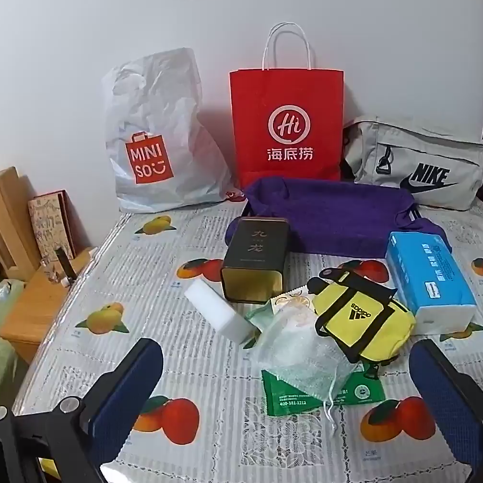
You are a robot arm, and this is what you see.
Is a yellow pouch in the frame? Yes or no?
Yes
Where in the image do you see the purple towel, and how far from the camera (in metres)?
x=330, y=217, 0.563 metres
